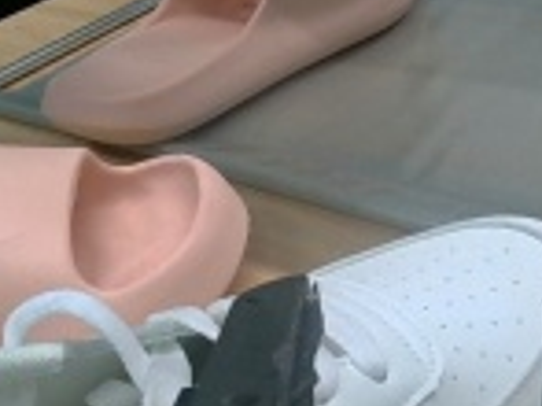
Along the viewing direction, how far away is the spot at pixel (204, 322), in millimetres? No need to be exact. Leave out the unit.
181
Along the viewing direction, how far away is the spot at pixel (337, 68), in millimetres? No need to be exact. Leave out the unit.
467
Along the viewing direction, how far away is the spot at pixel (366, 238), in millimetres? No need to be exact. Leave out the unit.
333
